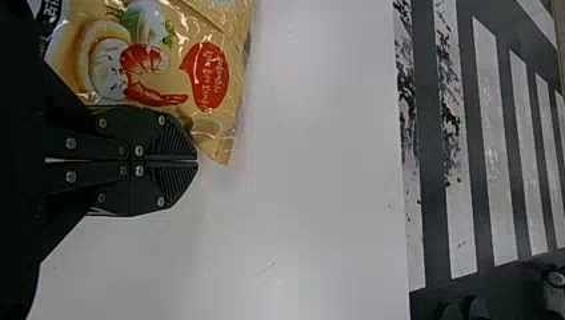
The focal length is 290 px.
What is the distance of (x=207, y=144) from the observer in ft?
0.722

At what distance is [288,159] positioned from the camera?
11.50 inches

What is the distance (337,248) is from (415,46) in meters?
2.071

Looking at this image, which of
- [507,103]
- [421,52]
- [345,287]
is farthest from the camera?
[507,103]

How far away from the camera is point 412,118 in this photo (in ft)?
6.114

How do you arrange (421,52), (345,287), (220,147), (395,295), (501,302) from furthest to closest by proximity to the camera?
(501,302) → (421,52) → (395,295) → (345,287) → (220,147)

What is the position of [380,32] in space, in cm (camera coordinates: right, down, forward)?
(13.4, -18.1, 41.4)

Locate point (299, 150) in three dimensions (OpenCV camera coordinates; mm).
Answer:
(13, -9, 301)

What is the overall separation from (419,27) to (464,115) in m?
0.819

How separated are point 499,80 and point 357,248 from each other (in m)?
3.436

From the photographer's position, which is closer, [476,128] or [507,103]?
[476,128]

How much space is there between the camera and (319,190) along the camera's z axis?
0.311m

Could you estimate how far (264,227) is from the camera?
0.873 ft

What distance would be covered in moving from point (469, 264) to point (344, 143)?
2.311 meters

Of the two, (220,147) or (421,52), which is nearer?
(220,147)

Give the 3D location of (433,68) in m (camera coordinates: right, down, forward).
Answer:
(1.080, -0.664, 2.118)

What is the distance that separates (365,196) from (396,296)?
136mm

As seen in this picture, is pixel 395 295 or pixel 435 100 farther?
pixel 435 100

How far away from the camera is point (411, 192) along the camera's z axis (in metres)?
1.749

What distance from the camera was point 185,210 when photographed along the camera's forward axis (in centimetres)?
22.7

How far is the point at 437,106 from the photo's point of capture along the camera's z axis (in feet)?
6.851

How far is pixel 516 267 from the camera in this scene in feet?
8.594

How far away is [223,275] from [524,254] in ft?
11.687
